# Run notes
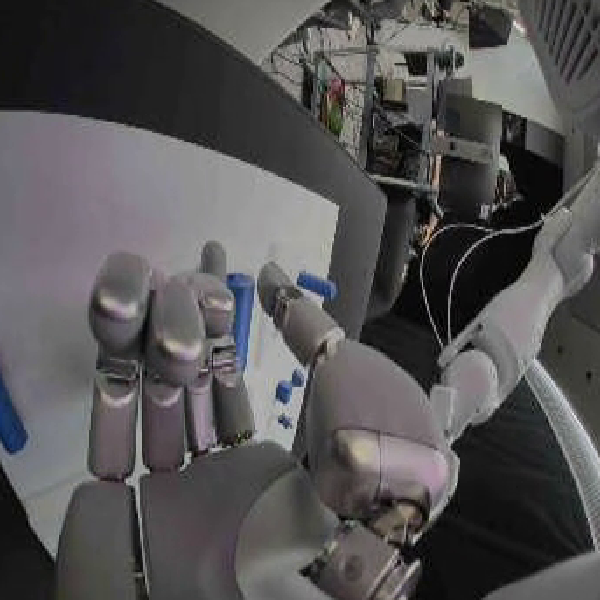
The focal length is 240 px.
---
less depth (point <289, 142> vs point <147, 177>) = point <147, 177>
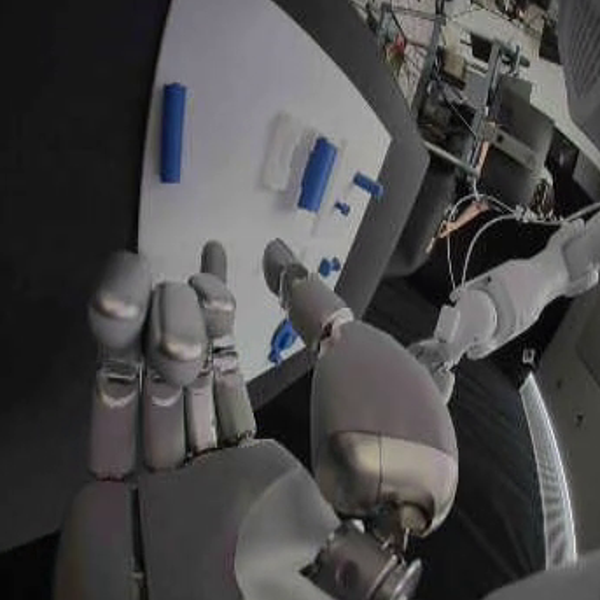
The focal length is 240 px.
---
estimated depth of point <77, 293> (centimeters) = 12.0
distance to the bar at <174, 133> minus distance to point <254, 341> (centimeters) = -22.5
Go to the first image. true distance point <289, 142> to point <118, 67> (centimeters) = 15.9
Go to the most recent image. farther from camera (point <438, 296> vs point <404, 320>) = point <438, 296>
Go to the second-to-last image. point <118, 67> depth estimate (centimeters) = 7.2
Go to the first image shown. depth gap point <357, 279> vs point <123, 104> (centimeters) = 46.1
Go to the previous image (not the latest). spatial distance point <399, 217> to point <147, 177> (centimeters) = 147.9
